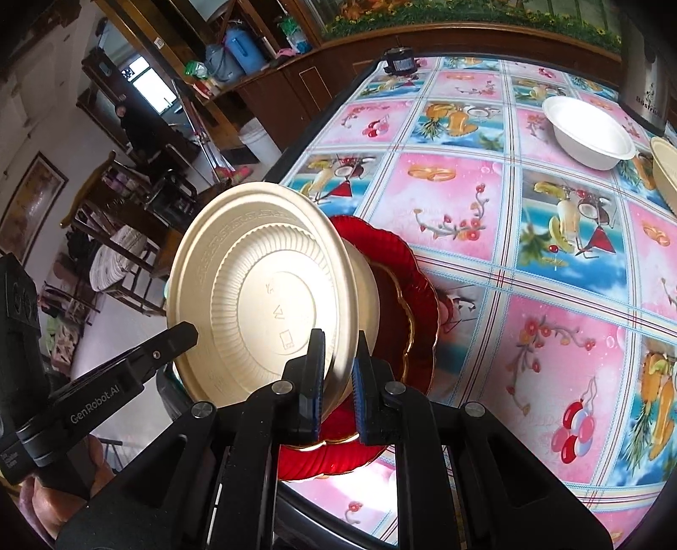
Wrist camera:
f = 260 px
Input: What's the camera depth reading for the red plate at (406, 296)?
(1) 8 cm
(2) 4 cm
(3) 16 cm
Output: 3
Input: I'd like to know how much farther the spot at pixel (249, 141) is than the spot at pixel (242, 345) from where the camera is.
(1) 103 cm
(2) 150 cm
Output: 2
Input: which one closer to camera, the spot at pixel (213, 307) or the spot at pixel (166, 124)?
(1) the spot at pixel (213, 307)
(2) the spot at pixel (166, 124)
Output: 1
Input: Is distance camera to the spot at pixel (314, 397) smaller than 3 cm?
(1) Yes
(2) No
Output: 2
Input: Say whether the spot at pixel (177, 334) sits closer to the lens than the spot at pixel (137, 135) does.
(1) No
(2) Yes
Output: 2
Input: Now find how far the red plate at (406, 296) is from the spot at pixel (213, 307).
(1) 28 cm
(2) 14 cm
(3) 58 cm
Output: 2
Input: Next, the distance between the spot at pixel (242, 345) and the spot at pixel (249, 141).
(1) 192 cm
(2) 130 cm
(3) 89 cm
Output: 1
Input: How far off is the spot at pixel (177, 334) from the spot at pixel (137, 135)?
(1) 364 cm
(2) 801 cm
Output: 1
